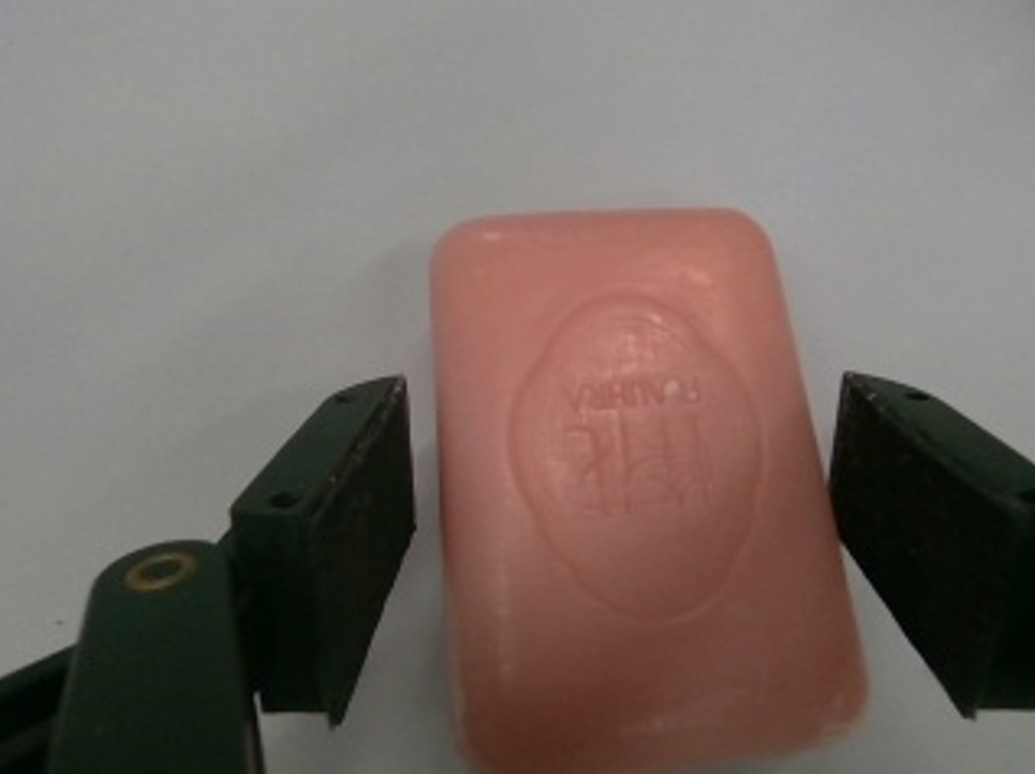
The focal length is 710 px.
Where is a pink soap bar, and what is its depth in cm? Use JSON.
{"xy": [659, 652], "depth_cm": 8.6}
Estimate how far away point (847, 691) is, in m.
0.09
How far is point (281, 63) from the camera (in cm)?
14.4
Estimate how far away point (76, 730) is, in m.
0.05
